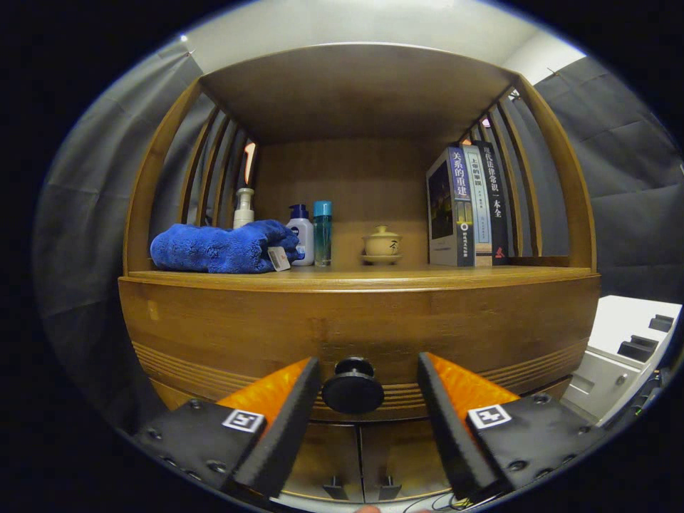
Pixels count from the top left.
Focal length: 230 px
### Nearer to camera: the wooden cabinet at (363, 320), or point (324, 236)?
The wooden cabinet at (363, 320).

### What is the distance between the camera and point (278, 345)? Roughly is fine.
Approximately 18 cm.

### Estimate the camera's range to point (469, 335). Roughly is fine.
Approximately 16 cm.

